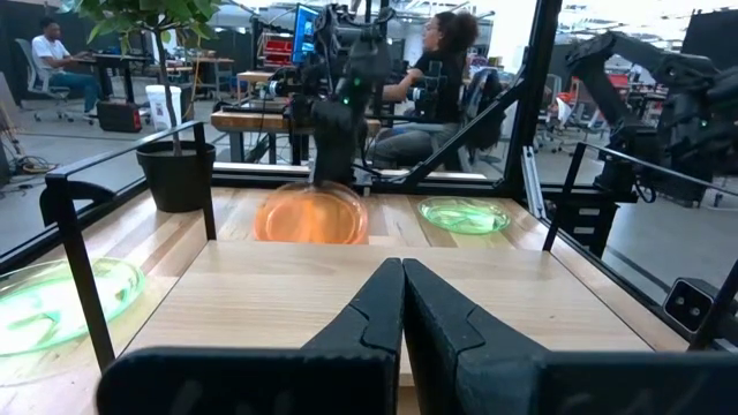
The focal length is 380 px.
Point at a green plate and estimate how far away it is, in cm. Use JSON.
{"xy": [469, 217], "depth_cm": 67.5}
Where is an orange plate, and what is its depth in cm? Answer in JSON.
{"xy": [308, 213], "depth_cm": 55.3}
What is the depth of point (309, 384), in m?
0.04
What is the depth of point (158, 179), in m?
0.58
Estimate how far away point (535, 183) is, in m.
0.73
